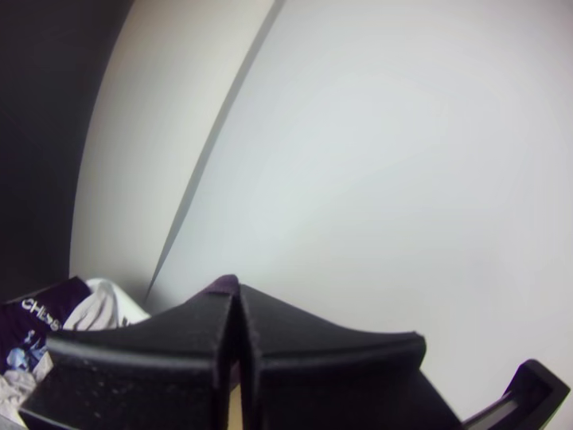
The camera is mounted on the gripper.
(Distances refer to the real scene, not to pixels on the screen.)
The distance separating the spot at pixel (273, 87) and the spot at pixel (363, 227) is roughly 33.7 centimetres.
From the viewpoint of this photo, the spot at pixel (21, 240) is 68.4 centimetres away.
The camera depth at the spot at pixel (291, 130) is 53.9 centimetres.
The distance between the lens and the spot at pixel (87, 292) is 45.4 centimetres.
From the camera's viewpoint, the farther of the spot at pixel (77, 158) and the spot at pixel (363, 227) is the spot at pixel (77, 158).
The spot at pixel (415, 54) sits 41.4 centimetres from the camera.
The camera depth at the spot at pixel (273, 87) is 53.6 centimetres.
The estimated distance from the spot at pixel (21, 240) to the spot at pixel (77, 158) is 41.2 centimetres.
